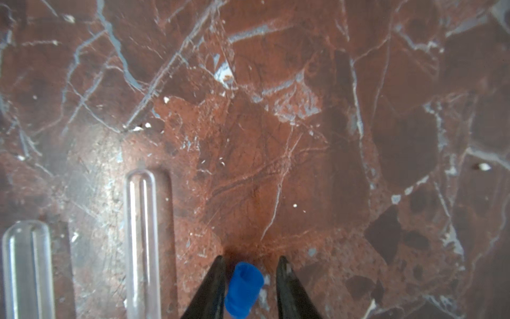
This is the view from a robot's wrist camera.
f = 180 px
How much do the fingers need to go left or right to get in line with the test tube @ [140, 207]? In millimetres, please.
56 mm left
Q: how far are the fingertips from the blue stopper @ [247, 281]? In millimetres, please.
about 8 mm
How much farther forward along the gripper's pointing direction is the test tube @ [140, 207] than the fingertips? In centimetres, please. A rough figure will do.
about 1 cm
